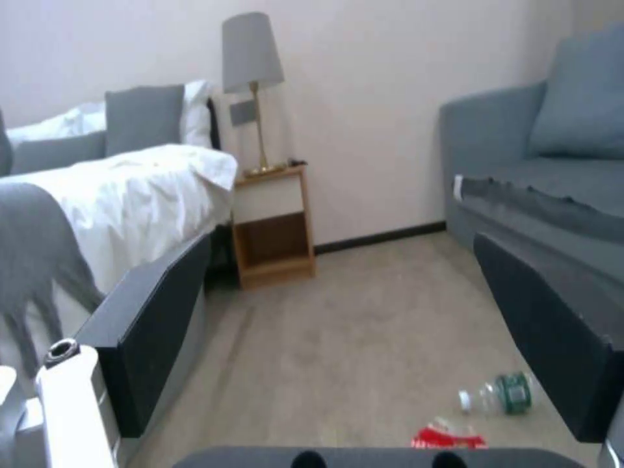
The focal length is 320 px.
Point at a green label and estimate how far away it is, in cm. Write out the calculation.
Position in the image: (514, 390)
Opposite edges: (500, 397), (529, 390)
Span in pixels = √((529 − 500)² + (397 − 390)²) = 30 px
Real span ≈ 6.3 cm
Distance from the camera = focal length × real span / span in pixels = 320 × 6.3 / 30 = 67.2 cm
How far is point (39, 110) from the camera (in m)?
1.893
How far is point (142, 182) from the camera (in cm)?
93.2
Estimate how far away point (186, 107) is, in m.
1.687
